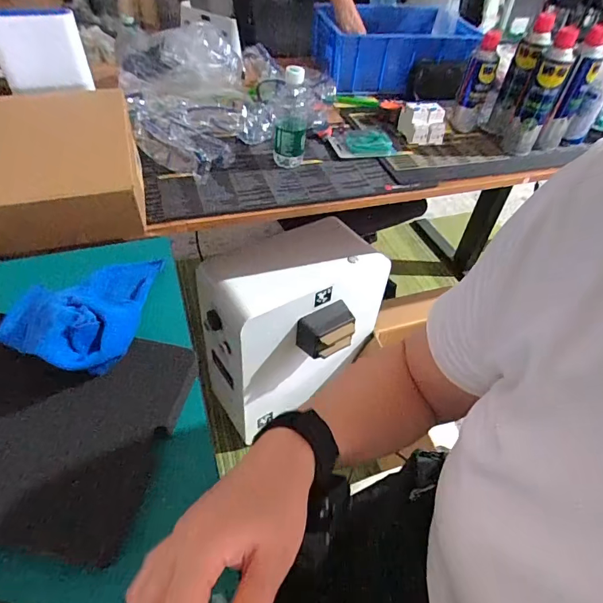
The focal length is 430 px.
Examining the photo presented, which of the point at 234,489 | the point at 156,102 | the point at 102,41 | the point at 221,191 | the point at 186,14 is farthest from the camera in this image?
the point at 102,41

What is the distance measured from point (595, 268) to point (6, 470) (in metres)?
0.448

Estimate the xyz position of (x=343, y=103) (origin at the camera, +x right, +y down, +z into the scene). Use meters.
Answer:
(0.103, -0.481, 1.029)

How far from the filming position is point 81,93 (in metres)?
0.809

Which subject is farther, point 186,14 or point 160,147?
point 186,14

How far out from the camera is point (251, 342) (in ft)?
2.935

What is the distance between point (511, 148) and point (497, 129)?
79 mm

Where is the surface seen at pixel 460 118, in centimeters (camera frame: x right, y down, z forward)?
(37.2, -42.7, 98.3)

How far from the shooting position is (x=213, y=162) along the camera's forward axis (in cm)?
81.7

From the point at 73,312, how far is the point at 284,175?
55.4 centimetres

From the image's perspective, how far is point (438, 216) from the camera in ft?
6.245

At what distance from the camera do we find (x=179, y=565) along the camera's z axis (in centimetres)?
23.2

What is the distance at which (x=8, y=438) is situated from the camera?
383 millimetres

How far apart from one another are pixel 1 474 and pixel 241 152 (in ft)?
2.266

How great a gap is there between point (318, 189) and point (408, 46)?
51.6 cm

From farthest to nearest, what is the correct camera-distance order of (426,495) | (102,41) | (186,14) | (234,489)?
(102,41) > (186,14) > (426,495) > (234,489)

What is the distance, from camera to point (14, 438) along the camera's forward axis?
15.12 inches

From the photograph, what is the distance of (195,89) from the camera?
3.040 ft

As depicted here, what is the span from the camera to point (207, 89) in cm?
93.8

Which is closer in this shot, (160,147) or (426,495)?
(426,495)

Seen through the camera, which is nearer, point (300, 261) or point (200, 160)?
point (200, 160)

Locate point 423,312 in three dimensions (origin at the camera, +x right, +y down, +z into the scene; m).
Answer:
(0.354, 0.031, 1.227)

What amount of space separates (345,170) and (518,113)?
387 mm
